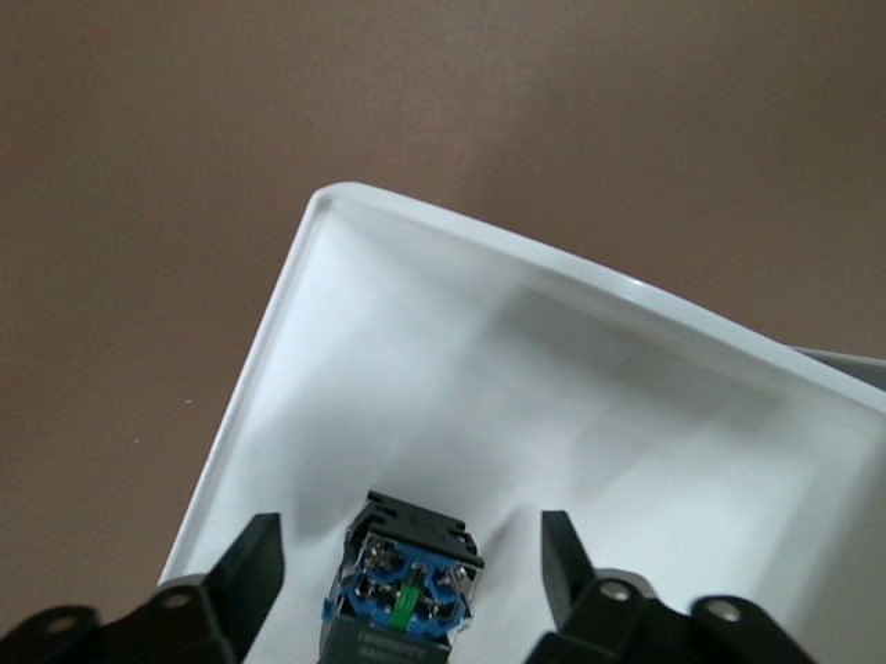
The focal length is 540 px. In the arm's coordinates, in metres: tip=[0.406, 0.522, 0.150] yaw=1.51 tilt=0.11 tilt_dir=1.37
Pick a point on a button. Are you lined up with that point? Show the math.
Button: at (402, 588)
Spot straight below the gripper: (411, 529)
Offset right in the picture ≈ -0.004 m
Offset up in the picture ≈ -0.004 m
Picture right, in the arm's axes = (cos(yaw), sin(yaw)) = (cos(1.51), sin(1.51)) = (0.061, 0.998)
Picture up, in the arm's axes = (-sin(yaw), cos(yaw)) = (-0.998, 0.061)
Move = offset right · picture right + offset up · picture up = -0.004 · (0.061, 0.998) + (-0.004) · (-0.998, 0.061) = (0.004, -0.004) m
Target = tip + move = (0.406, 0.522) + (0.004, -0.004) = (0.410, 0.518) m
Length of the move = √(0.004² + (-0.004)²) = 0.006 m
Lined up (within 0.02 m)? 0.006 < 0.02, so yes
